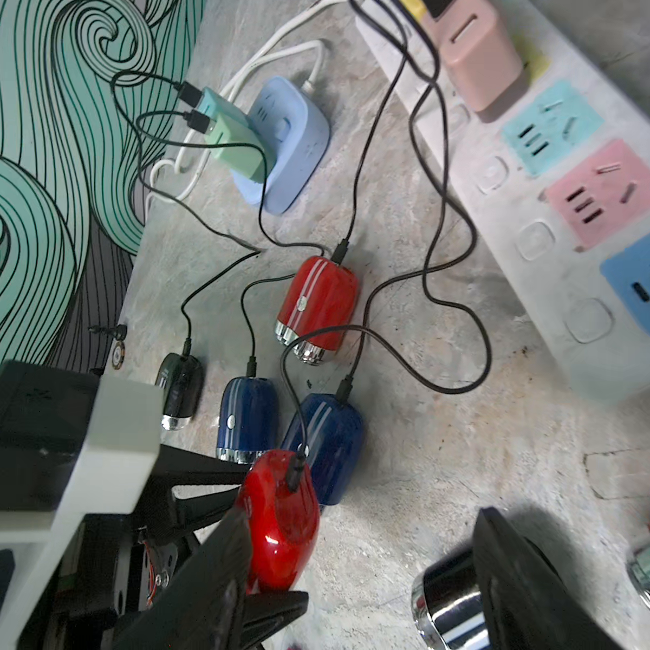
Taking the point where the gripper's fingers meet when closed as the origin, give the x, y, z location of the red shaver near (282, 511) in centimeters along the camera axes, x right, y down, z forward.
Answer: (-3.4, 3.3, 7.8)
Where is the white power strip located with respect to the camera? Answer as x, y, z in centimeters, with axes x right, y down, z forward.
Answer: (11.2, 0.0, 14.1)
